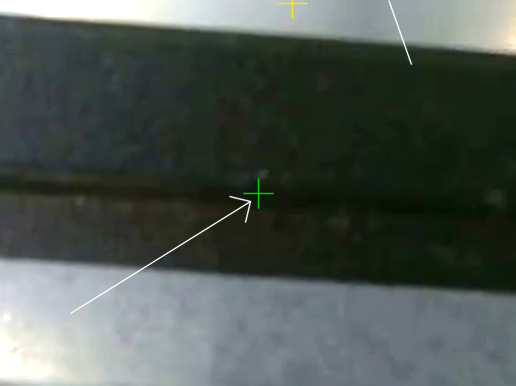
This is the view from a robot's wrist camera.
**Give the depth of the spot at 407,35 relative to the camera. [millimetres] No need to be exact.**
216

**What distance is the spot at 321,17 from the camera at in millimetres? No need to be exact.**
215

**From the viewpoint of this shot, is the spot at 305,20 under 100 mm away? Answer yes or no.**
no

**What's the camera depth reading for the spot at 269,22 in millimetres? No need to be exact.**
215

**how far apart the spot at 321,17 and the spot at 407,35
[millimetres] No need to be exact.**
26

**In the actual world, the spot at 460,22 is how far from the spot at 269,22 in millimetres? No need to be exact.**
57

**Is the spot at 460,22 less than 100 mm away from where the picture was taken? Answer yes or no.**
no

